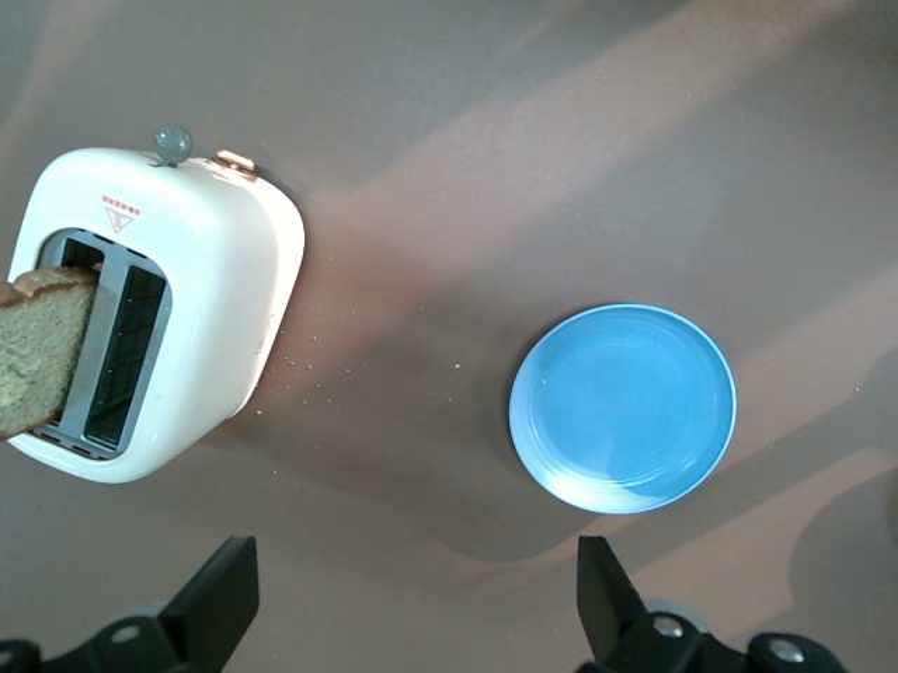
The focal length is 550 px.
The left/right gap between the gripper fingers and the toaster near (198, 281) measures 0.15 m left.
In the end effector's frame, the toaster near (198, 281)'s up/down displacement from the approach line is 0.08 m up.
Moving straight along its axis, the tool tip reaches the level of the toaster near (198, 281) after 0.18 m.
